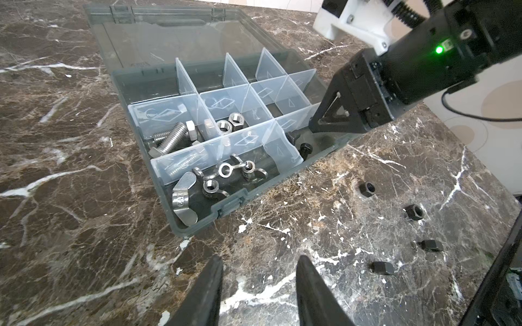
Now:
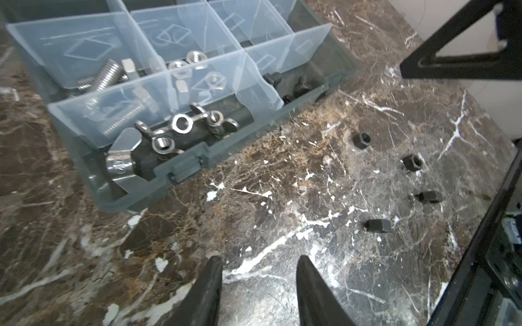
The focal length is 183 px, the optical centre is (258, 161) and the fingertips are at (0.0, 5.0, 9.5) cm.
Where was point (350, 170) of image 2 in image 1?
[357, 215]
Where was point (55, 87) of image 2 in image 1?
[142, 140]
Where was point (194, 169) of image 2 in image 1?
[235, 207]
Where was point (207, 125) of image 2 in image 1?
[241, 170]
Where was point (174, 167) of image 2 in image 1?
[224, 206]
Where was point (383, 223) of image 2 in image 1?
[386, 266]
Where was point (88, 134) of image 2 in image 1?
[162, 176]
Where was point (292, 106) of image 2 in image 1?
[309, 161]
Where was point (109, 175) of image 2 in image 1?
[172, 207]
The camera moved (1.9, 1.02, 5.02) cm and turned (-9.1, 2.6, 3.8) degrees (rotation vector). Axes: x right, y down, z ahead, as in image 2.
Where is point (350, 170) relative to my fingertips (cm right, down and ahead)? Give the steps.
Match in image 1: (357, 215)
Lens distortion: small
Corrected for the turn = (357, 215) rotated by (9.1, -2.6, -3.8) degrees = (346, 178)
Disparity in y = 178 − 170 = 8 px, too small to triangulate
Estimated depth ≈ 23.5 cm
Right of the camera ≈ 11.8 cm
Down from the camera ≈ 1.0 cm
From the fingertips = (right, down, depth) − fingertips = (11.8, 1.0, 23.5) − (0.0, 5.0, 9.5) = (11.8, -4.0, 14.0) cm
If I closed now, would that point be between the fingertips? no
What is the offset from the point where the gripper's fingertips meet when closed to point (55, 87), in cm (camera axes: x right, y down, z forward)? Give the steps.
Match in image 1: (142, 140)
Lens distortion: small
Corrected for the turn = (142, 140) rotated by (9.1, -2.6, -3.8) degrees = (124, 117)
Disparity in x = 124 − 55 = 69 px
Pixels from centre = 124 − 258 = -134 px
Depth = (focal length × move right − pixels from centre × move ahead) ÷ disparity = (183 × 1.9 − (-134) × 5.02) ÷ 69 = (347.7 − (-672.68)) ÷ 69 = 1020.38 ÷ 69 = 14.8 cm
Right of the camera ≈ -16.5 cm
Down from the camera ≈ -5.7 cm
From the fingertips = (right, down, depth) − fingertips = (-16.5, -5.7, 14.8) − (0.0, 5.0, 9.5) = (-16.5, -10.7, 5.3) cm
If I closed now, would that point be between the fingertips? no
